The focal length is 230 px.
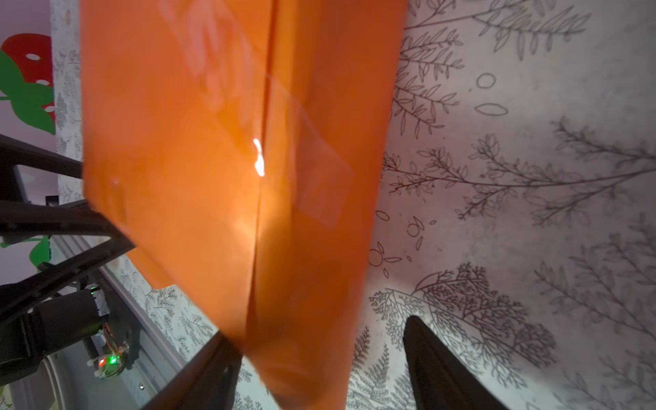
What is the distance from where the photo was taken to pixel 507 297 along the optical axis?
0.324 ft

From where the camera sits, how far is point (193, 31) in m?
0.06

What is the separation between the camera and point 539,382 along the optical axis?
0.10m

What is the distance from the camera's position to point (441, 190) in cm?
10.8

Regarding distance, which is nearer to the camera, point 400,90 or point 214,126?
point 214,126

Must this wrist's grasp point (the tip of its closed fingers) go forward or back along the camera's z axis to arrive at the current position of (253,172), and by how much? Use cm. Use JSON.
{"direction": "back", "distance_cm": 3.7}

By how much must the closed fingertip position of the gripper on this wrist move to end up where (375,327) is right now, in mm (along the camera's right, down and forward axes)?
(29, 16, 36)

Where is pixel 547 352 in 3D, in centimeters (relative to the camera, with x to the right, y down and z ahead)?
(9.1, 5.8, 9.4)

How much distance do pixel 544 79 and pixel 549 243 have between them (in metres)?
0.06

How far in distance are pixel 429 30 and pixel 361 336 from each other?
0.501ft

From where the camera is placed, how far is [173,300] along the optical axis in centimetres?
25.1

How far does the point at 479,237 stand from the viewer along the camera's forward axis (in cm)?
10.2

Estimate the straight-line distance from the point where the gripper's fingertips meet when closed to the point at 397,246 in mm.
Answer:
54

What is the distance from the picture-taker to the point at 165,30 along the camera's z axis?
0.218 feet

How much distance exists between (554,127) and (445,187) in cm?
4.2

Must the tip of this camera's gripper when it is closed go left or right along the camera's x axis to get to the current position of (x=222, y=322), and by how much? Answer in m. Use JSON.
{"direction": "left", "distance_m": 0.036}

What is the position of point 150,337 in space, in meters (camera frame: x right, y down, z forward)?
(-0.217, 0.160, 0.287)

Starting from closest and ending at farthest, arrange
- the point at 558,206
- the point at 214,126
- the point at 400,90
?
the point at 214,126 → the point at 558,206 → the point at 400,90

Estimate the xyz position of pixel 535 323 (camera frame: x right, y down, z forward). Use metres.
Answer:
(0.087, 0.047, 0.095)

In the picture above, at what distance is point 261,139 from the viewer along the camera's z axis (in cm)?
5.5

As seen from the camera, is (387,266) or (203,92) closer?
(203,92)

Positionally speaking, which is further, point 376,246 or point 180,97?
point 376,246

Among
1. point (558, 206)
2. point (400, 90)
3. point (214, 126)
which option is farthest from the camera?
point (400, 90)

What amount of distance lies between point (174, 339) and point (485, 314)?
0.30 metres

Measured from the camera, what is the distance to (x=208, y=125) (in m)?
0.06

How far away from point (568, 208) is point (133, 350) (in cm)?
44.6

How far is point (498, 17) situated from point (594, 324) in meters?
0.12
